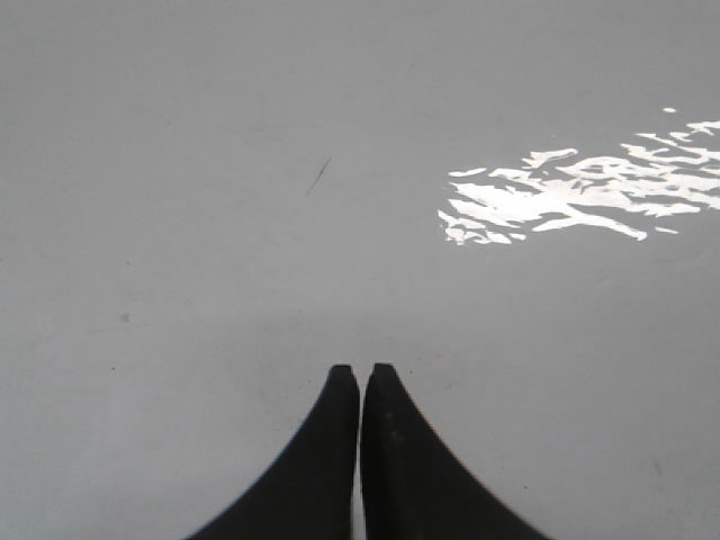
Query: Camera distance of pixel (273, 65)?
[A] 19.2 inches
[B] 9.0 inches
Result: B
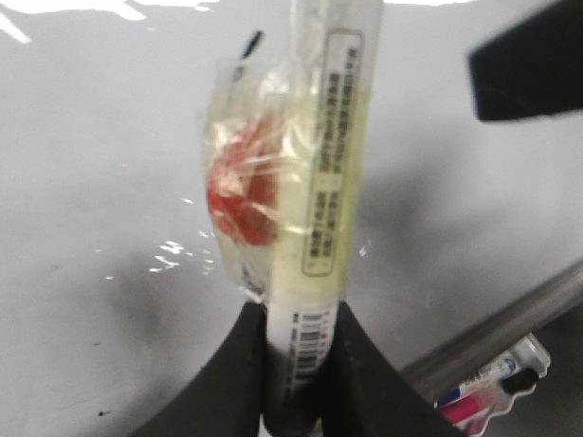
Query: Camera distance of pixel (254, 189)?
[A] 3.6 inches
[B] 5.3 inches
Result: A
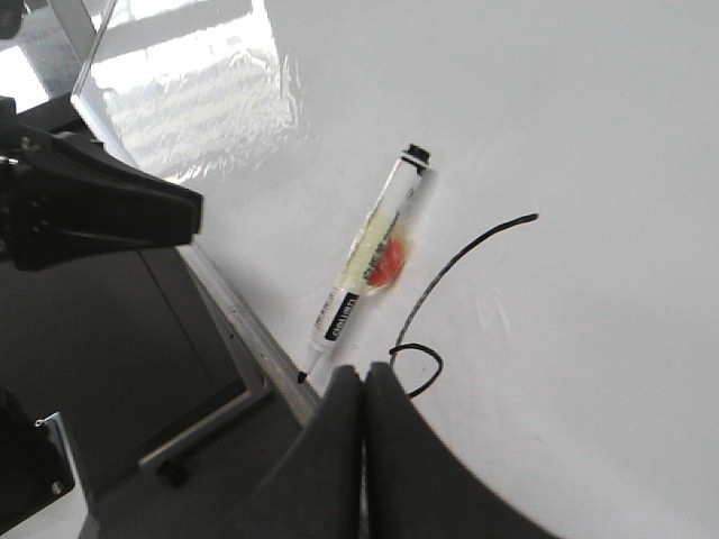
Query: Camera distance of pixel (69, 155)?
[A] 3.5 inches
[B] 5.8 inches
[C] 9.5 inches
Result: C
